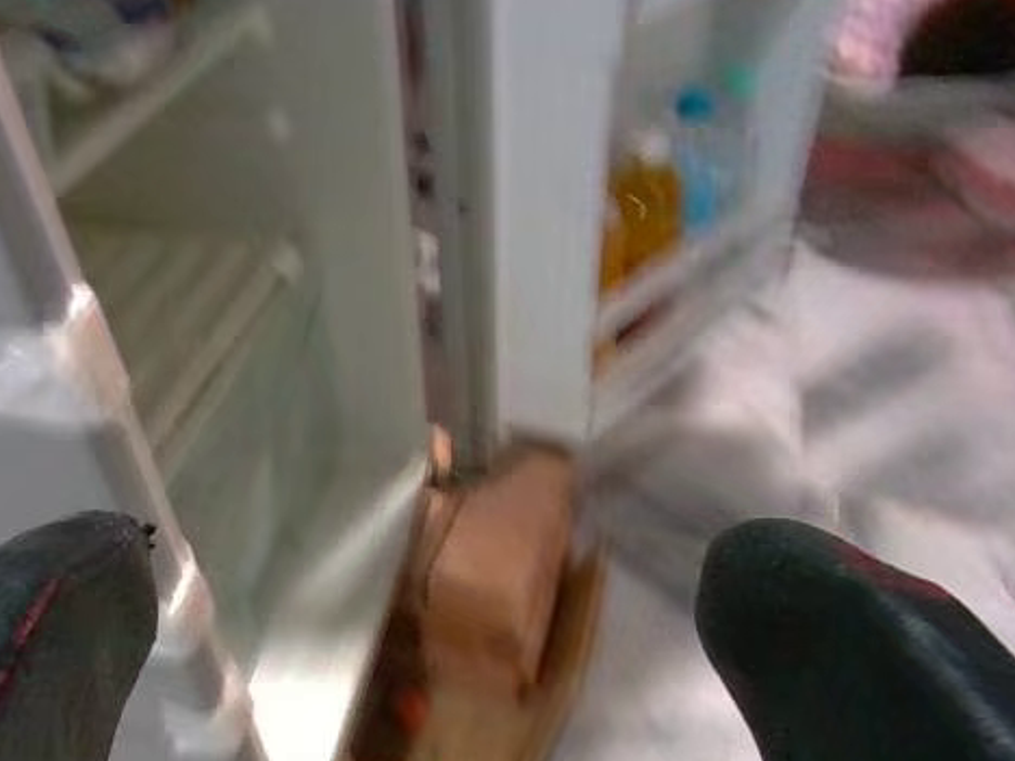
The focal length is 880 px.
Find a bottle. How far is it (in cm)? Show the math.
Pixel: (645, 185)
Edges: (635, 135), (657, 254)
Size in pixels = √((657 - 635)² + (254 - 135)²) = 121 px
Actual size ≈ 10.2 cm
Depth = focal length × actual size / size in pixels = 880 × 10.2 / 121 = 74.2 cm
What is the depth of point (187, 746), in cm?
41.6
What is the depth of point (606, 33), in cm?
54.5
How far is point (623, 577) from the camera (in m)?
1.019
